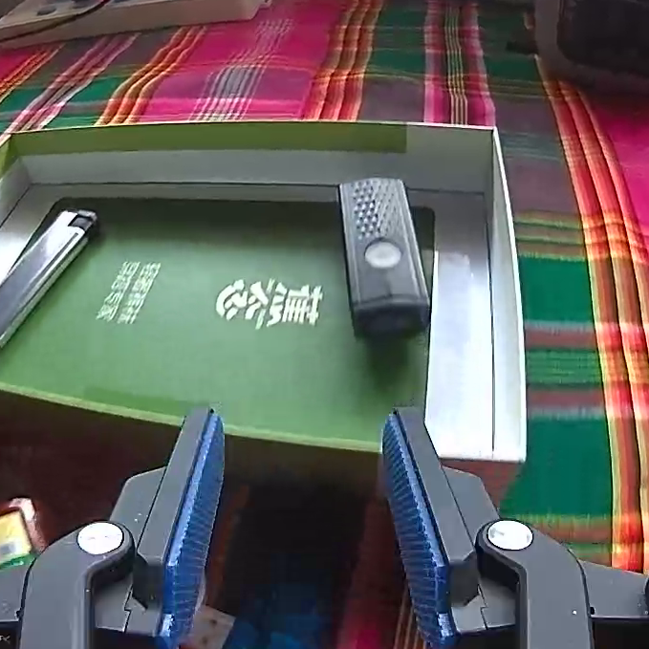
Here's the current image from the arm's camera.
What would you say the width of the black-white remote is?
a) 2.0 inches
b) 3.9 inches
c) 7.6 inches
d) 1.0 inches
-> d
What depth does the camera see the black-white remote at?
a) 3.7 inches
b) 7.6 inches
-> b
